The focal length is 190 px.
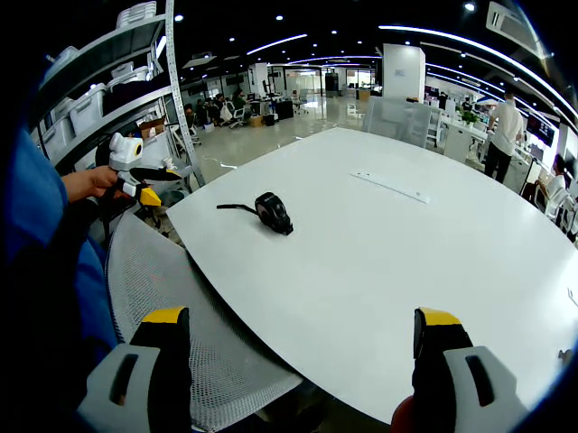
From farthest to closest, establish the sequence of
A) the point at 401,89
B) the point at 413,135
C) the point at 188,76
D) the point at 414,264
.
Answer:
1. the point at 188,76
2. the point at 401,89
3. the point at 413,135
4. the point at 414,264

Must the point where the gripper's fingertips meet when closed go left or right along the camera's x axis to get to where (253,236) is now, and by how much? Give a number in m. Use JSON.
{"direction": "left", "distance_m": 0.112}

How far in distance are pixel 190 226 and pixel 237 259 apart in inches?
9.17

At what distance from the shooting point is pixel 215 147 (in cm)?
366.3

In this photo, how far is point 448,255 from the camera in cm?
35.5

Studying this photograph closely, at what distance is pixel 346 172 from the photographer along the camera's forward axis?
67.8 cm

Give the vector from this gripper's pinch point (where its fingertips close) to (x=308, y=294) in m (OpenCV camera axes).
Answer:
(0.018, 0.076, 0.217)

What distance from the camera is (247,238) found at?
18.49 inches

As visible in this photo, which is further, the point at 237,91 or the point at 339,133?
the point at 237,91

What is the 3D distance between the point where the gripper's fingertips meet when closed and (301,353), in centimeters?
20.2

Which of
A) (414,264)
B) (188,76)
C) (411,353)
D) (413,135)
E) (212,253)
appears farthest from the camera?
(188,76)

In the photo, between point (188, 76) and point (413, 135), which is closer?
point (413, 135)

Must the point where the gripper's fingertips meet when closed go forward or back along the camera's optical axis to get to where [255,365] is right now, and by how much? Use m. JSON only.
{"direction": "forward", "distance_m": 0.108}

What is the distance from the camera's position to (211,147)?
373.2 cm

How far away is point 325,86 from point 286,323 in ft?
23.083

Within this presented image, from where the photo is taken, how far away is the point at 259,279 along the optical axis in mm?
376

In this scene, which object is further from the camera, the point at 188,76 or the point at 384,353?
the point at 188,76

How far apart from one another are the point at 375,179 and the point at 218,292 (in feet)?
1.945

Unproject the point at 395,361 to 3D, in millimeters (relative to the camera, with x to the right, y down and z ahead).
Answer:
(162, 230, 221)

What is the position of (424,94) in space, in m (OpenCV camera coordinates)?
(3.595, -3.570, 3.562)

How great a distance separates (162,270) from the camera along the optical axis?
11.24 inches

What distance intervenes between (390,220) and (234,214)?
0.445m

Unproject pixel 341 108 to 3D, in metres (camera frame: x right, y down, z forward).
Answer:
(1.371, -3.423, 4.981)

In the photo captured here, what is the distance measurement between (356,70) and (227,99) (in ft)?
14.352

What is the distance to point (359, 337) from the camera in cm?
26.6

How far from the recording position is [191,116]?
362.6 centimetres

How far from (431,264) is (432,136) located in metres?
2.706
